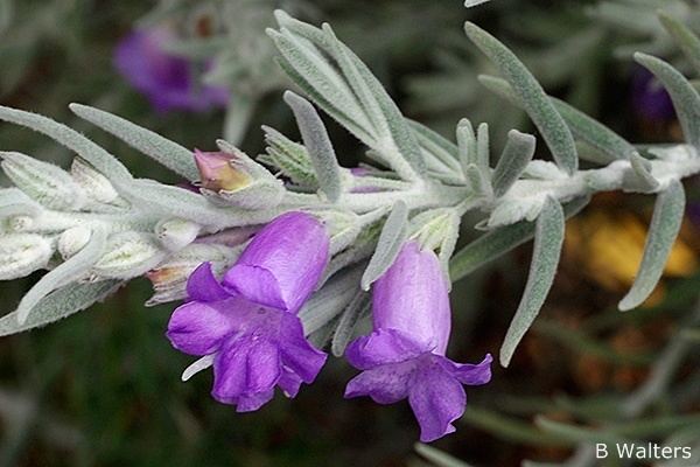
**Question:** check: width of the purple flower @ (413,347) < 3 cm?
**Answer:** yes

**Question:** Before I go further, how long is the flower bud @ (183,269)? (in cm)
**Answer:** 1.3 cm

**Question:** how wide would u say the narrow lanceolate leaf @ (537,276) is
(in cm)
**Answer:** 0.3 cm

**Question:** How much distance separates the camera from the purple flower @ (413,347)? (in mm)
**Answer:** 195 mm

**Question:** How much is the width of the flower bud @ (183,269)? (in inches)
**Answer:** 0.2 in

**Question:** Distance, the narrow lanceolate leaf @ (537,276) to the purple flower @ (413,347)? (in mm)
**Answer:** 27 mm

